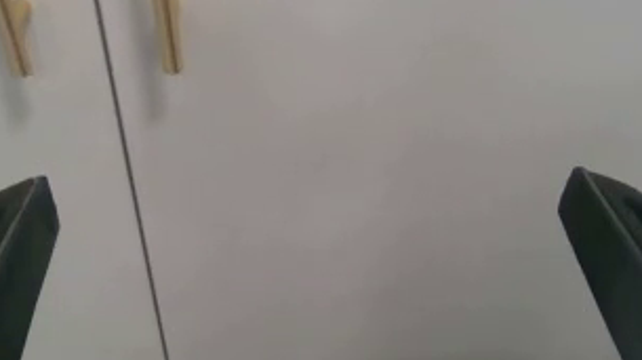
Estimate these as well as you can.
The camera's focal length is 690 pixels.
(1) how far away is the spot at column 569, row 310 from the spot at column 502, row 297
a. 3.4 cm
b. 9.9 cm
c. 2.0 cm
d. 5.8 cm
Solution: d
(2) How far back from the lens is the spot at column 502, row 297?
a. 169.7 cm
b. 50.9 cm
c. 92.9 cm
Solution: b
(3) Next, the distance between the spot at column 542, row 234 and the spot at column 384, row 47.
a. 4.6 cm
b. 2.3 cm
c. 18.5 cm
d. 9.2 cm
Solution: c
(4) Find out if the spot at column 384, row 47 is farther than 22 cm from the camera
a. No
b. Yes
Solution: b
